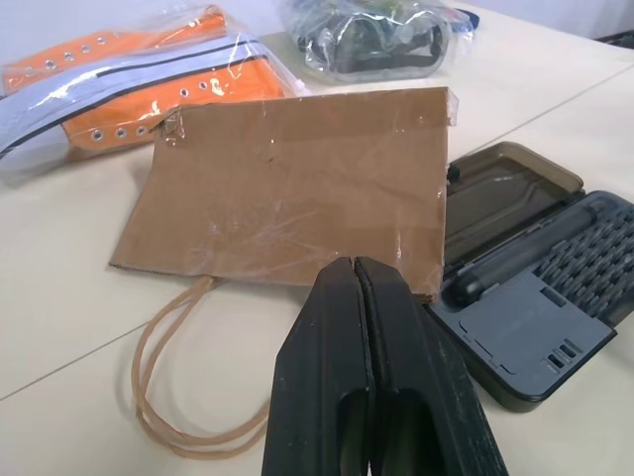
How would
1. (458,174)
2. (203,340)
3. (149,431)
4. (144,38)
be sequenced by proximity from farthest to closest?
(144,38), (458,174), (203,340), (149,431)

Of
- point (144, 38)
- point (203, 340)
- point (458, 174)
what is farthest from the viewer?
point (144, 38)

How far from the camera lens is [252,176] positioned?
10.72 inches

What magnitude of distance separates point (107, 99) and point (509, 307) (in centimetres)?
32.7

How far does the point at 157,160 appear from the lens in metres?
0.307

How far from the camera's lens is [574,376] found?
20.8cm

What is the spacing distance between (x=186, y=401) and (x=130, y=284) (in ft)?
0.308

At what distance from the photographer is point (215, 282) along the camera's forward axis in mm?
252

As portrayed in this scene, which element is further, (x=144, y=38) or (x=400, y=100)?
(x=144, y=38)

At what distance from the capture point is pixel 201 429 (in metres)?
0.189

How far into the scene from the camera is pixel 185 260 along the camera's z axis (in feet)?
0.835

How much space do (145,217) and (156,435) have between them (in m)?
0.151

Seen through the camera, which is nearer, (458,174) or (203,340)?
(203,340)

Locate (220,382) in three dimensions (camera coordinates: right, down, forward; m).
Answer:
(-0.051, 0.075, 0.206)

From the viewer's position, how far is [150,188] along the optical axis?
0.295m

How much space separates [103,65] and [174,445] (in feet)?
0.944

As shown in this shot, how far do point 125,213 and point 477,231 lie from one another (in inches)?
10.47

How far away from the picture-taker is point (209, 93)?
1.181ft

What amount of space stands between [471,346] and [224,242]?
0.523 feet

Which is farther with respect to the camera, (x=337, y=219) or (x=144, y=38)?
(x=144, y=38)

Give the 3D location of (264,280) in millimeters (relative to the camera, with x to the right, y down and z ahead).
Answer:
(-32, 24, 240)

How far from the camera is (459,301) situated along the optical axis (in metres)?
0.222

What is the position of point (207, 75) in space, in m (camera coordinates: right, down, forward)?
(-0.100, -0.151, 0.358)
